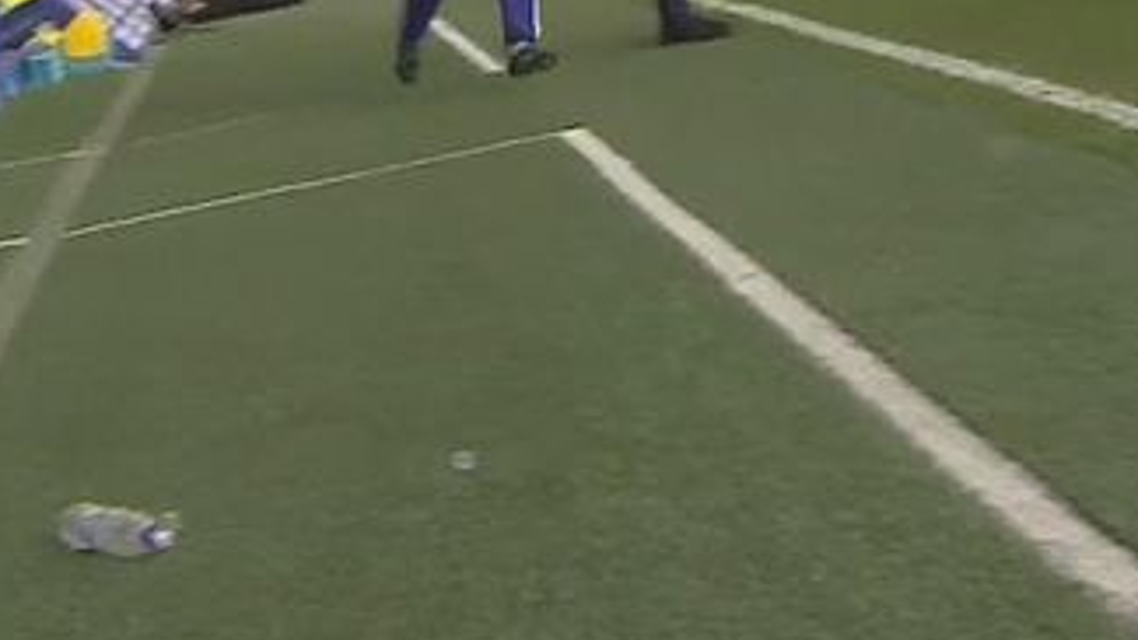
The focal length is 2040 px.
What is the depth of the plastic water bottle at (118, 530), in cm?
335.0
